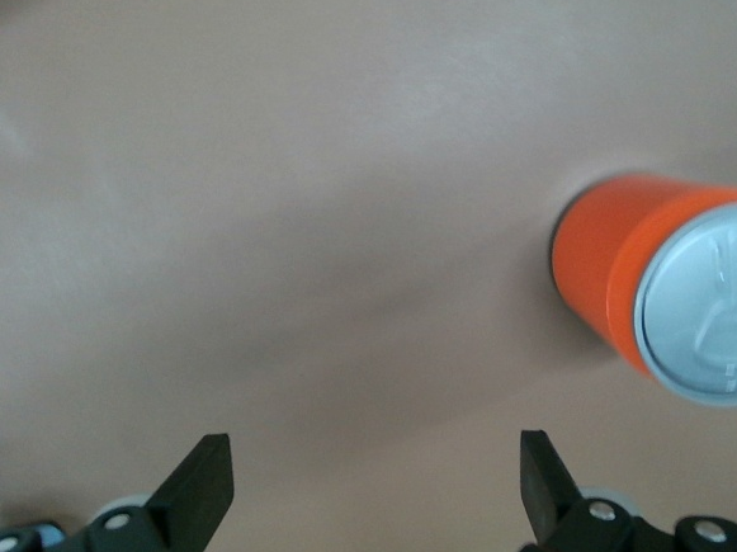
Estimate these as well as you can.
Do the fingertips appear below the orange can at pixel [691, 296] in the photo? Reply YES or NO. YES
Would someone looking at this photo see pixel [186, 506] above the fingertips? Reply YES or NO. NO
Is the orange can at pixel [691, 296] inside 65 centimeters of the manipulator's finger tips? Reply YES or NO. YES
